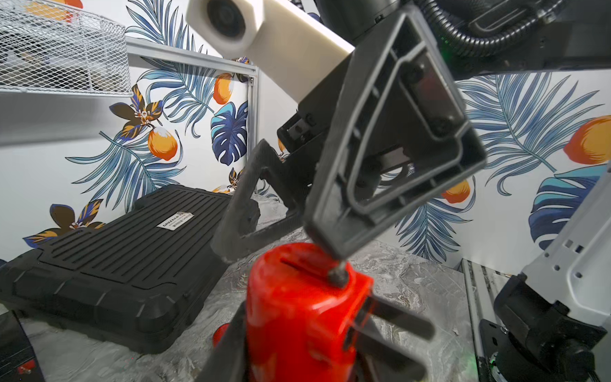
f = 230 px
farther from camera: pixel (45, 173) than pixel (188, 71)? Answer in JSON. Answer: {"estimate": false}
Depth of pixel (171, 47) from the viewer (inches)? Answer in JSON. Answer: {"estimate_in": 20.9}
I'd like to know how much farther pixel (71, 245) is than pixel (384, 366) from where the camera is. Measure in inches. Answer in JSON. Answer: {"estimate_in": 12.0}
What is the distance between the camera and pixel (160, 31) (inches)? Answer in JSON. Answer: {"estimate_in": 20.5}
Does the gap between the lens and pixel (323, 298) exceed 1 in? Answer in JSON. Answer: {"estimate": true}
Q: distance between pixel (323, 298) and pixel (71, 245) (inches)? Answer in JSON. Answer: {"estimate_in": 19.2}
